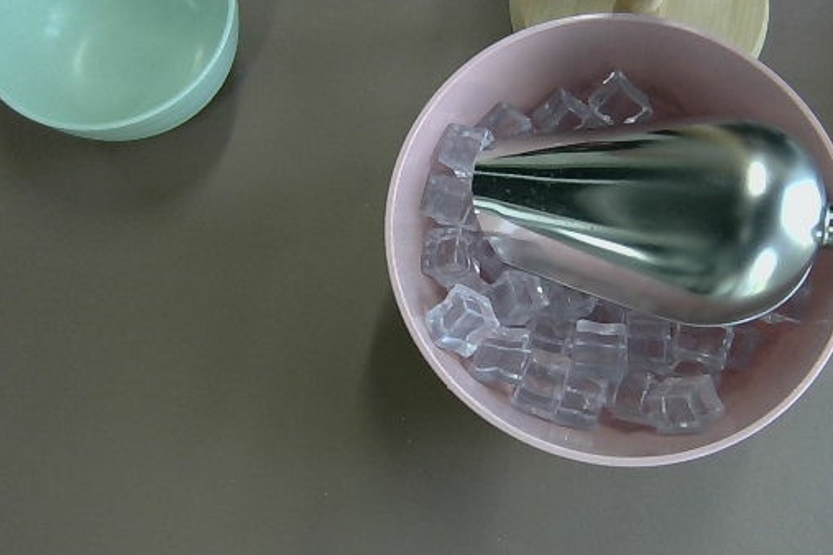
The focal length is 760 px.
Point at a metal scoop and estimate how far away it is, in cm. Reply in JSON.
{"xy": [699, 222], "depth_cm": 30.0}
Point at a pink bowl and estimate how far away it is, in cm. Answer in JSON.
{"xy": [684, 66], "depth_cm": 35.6}
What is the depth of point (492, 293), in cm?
34.5
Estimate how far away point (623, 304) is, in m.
0.334
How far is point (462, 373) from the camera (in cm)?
32.9
